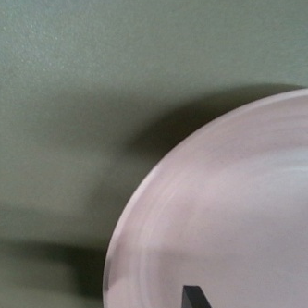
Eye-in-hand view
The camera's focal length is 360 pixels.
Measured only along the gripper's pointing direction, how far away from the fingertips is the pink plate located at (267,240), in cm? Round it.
About 3 cm
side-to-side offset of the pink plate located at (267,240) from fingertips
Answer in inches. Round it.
Right: 4 in
